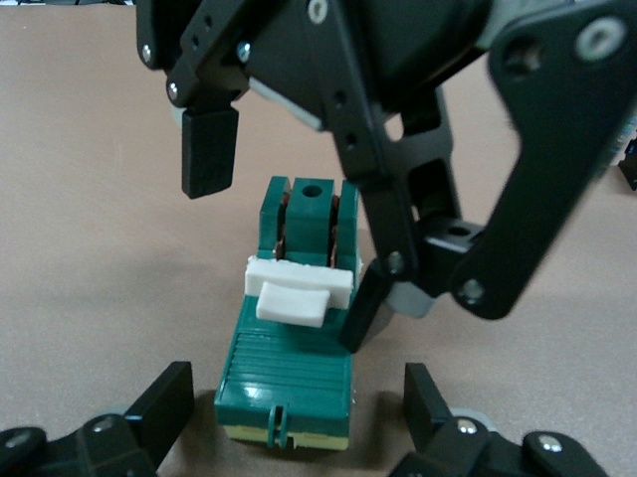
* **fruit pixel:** not visible
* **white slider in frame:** yes
